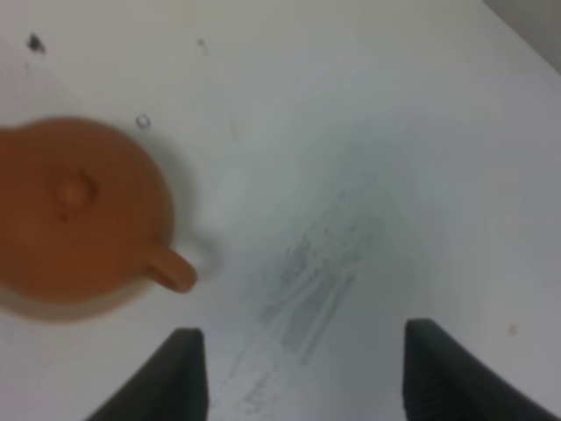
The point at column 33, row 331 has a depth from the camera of 26.5 cm.
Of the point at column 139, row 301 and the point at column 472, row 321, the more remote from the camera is the point at column 472, row 321.
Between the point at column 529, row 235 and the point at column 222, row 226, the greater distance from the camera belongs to the point at column 529, row 235.
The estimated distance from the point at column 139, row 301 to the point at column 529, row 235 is 29.6 cm.
